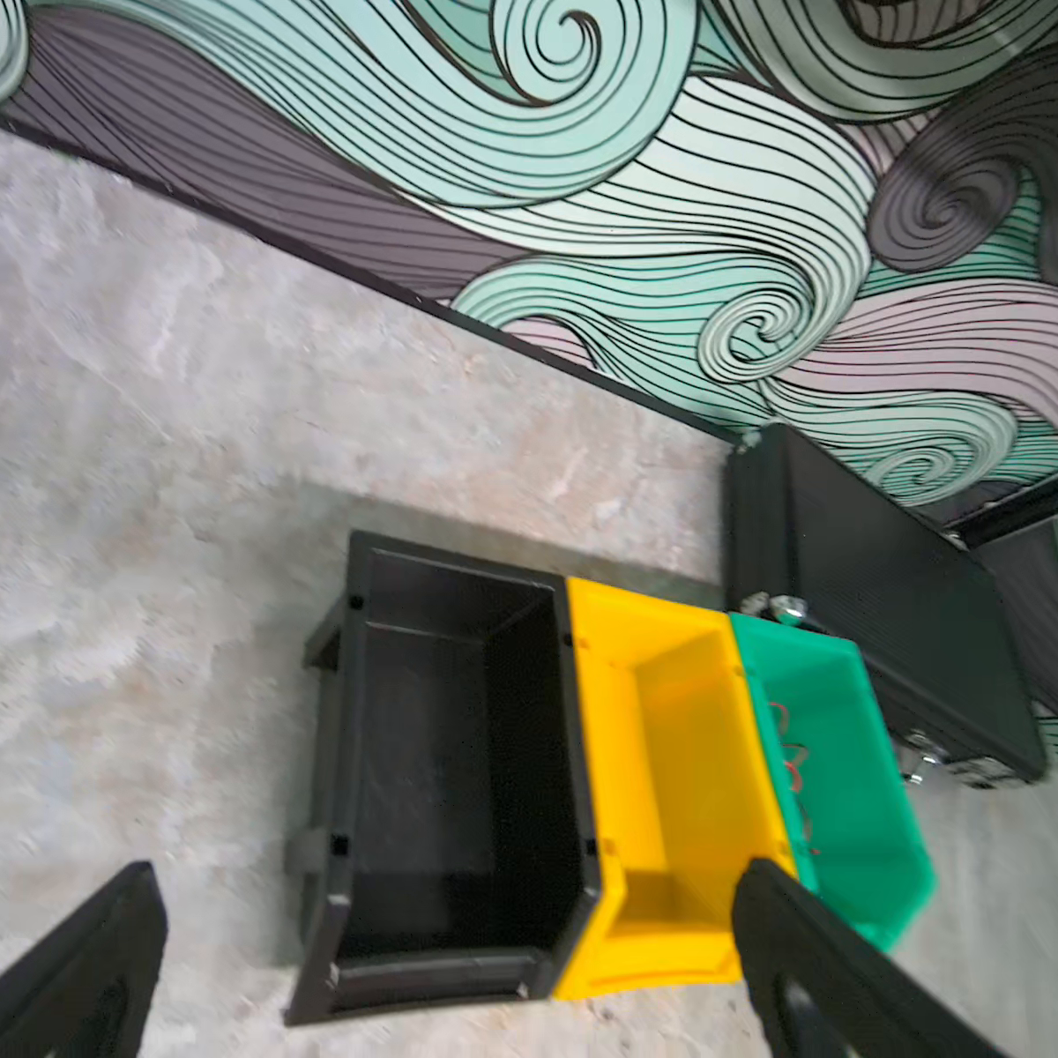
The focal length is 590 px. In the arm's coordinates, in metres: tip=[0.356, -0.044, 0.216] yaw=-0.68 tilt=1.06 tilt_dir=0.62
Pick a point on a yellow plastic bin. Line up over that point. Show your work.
Yellow plastic bin: pixel (681, 780)
Where the gripper would land: (236, 908)
Error right in the picture ≈ 0.245 m
Error up in the picture ≈ 0.060 m
Picture right, in the arm's axes = (cos(yaw), sin(yaw)) = (cos(-0.68), sin(-0.68)) = (0.778, -0.629)
Picture up, in the arm's axes = (-sin(yaw), cos(yaw)) = (0.629, 0.778)
Move = error right · picture right + error up · picture up = 0.245 · (0.778, -0.629) + 0.060 · (0.629, 0.778) = (0.228, -0.107) m
New position = tip + move = (0.356, -0.044) + (0.228, -0.107) = (0.584, -0.151) m
Length of the move = √(0.228² + (-0.107)²) = 0.252 m
Lined up before the move (within 0.02 m)? 0.252 ≥ 0.02, so no
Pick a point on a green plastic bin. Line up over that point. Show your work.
Green plastic bin: pixel (862, 861)
Where the gripper would land: (236, 908)
Error right in the picture ≈ 0.368 m
Error up in the picture ≈ 0.020 m
Picture right, in the arm's axes = (cos(yaw), sin(yaw)) = (cos(-0.68), sin(-0.68)) = (0.778, -0.629)
Picture up, in the arm's axes = (-sin(yaw), cos(yaw)) = (0.629, 0.778)
Move = error right · picture right + error up · picture up = 0.368 · (0.778, -0.629) + 0.020 · (0.629, 0.778) = (0.299, -0.216) m
New position = tip + move = (0.356, -0.044) + (0.299, -0.216) = (0.655, -0.260) m
Length of the move = √(0.299² + (-0.216)²) = 0.369 m
Lined up before the move (within 0.02 m)? 0.369 ≥ 0.02, so no
